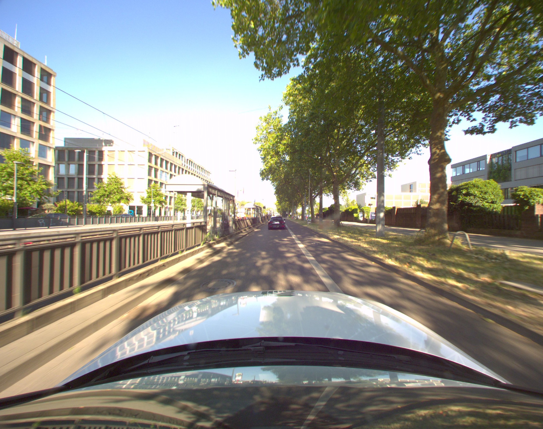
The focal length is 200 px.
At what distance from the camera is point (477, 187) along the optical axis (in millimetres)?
15588

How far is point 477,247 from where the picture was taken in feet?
27.5

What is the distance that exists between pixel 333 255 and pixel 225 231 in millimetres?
6815

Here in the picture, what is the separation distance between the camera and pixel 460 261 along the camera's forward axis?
5.89 meters

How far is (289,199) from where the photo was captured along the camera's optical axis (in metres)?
64.2

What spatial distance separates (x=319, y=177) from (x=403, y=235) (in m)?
16.2

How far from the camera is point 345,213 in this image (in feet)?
149

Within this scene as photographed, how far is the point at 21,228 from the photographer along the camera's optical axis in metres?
14.4

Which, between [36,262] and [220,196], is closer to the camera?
[36,262]

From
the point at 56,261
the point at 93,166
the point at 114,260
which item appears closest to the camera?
the point at 56,261

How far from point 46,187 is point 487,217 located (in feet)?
140

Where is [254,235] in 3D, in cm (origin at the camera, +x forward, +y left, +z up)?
(1521, 155, -166)

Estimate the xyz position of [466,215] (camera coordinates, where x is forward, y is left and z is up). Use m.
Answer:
(16.11, -15.12, -0.16)

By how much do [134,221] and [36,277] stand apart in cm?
2738

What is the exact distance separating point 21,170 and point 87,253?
105ft

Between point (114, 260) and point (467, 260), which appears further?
point (467, 260)

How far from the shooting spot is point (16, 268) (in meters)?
2.39

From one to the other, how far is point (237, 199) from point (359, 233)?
34.1ft

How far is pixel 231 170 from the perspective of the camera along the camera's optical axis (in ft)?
50.5

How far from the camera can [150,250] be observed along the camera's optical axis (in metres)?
4.97

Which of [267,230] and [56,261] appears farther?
[267,230]

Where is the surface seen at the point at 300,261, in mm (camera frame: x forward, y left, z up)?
(6503, -803, -1535)

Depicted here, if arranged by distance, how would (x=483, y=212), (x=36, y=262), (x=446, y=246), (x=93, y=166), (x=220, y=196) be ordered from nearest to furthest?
1. (x=36, y=262)
2. (x=446, y=246)
3. (x=220, y=196)
4. (x=483, y=212)
5. (x=93, y=166)
